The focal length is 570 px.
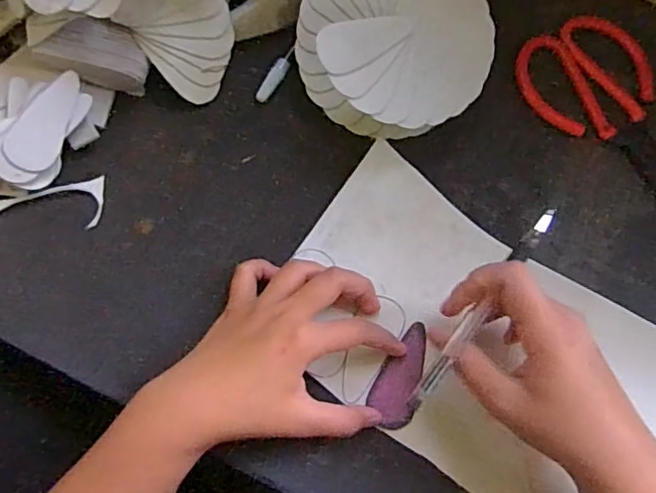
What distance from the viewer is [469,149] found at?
0.42 metres

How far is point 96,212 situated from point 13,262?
0.06 m

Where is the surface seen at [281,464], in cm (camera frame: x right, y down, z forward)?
(-2.8, 13.2, 34.3)

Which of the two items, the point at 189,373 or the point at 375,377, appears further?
the point at 375,377

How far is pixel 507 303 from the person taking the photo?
0.989 feet

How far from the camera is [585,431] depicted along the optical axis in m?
0.29

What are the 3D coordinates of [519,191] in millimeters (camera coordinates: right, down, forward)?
(138, -40, 409)

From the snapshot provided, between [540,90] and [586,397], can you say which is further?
[540,90]

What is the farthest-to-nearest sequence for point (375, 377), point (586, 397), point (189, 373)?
point (375, 377) → point (189, 373) → point (586, 397)

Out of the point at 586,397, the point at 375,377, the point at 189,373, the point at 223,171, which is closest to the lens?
the point at 586,397

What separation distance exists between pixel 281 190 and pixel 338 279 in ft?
0.30

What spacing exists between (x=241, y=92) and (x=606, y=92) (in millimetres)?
273

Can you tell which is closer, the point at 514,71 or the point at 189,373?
the point at 189,373

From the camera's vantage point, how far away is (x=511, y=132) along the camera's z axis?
0.42m

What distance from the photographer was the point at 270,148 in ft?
1.35

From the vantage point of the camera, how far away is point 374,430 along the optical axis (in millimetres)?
357

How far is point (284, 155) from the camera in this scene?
0.41 metres

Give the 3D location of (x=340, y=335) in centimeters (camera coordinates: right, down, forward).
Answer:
(0.7, 5.2, 33.2)

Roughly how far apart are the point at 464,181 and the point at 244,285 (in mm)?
177

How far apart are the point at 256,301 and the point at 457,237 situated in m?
0.14

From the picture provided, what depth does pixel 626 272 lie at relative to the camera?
395mm

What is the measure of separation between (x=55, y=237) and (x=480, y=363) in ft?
0.92

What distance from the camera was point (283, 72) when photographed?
42.1 cm
